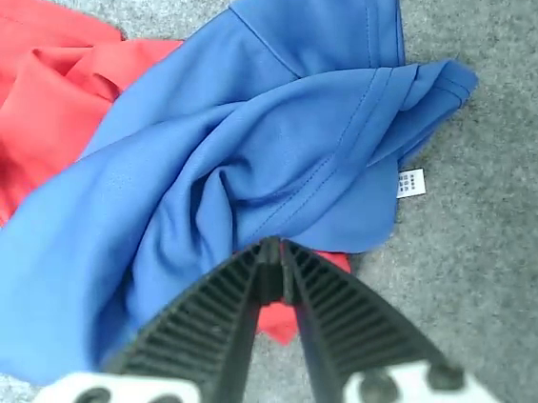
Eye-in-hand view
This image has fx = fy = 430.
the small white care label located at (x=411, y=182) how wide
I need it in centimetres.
It's about 1.4cm across.

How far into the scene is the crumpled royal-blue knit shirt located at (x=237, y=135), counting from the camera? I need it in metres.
Estimated at 0.197m.

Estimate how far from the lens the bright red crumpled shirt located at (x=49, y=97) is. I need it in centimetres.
Somewhere near 22.2cm.

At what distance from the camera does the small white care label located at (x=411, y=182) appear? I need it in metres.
The camera is 0.235m from the small white care label located at (x=411, y=182).

